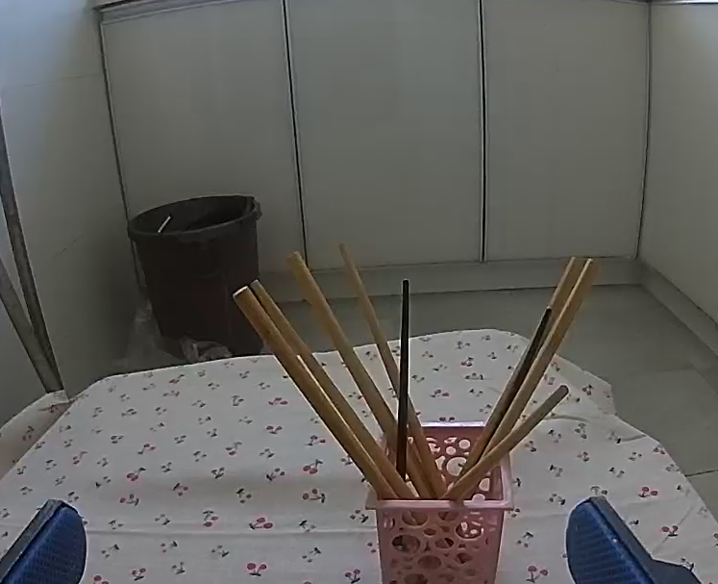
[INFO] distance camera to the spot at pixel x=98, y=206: 1.110 m
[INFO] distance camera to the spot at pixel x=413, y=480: 0.343 m
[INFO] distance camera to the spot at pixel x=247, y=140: 1.218 m
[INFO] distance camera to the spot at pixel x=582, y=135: 1.238 m
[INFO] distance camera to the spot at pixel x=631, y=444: 0.474 m
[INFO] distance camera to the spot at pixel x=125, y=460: 0.480 m
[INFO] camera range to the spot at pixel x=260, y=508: 0.428 m
